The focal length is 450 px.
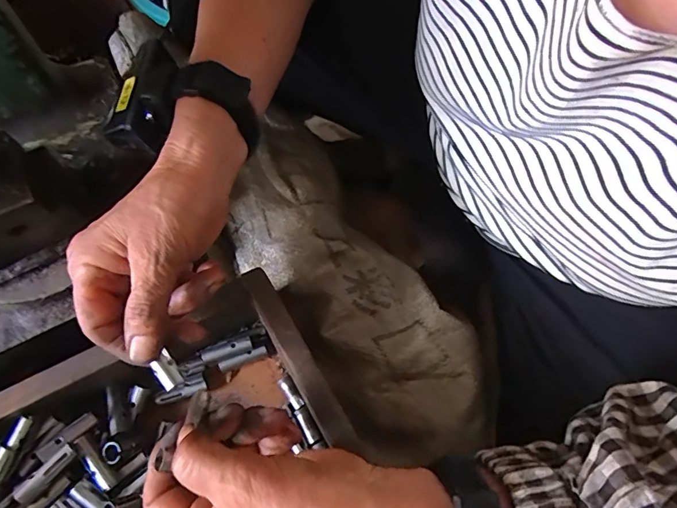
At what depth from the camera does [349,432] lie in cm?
28.1

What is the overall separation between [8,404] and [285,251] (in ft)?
0.688

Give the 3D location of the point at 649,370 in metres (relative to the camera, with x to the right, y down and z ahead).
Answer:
(0.219, 0.082, 0.327)

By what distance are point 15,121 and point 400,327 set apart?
1.175ft

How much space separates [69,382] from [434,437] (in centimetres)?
25.0

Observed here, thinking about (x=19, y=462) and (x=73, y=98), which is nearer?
(x=19, y=462)

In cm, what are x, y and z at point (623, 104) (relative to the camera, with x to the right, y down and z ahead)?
(13.6, -7.1, 22.1)

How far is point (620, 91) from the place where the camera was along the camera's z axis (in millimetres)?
216

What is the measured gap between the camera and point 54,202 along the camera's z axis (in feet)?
0.933

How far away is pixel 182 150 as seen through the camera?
255mm

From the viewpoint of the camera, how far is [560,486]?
0.216 m

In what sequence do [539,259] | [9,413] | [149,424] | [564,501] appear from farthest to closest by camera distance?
[539,259] > [149,424] > [9,413] > [564,501]

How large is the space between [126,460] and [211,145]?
0.689ft

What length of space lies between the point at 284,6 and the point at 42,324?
289 millimetres

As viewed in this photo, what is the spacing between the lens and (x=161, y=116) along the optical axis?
282 millimetres

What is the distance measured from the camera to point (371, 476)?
227 millimetres

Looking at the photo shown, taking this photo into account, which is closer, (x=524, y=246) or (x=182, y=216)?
(x=182, y=216)

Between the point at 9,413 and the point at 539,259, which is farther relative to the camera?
the point at 539,259

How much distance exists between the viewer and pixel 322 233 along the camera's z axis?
37.8 cm

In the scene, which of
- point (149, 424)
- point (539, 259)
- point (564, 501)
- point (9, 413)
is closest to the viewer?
point (564, 501)

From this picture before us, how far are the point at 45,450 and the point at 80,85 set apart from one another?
0.965ft

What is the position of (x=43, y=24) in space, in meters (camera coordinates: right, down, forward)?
(-0.443, -0.343, 0.656)

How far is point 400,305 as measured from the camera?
37.4 centimetres
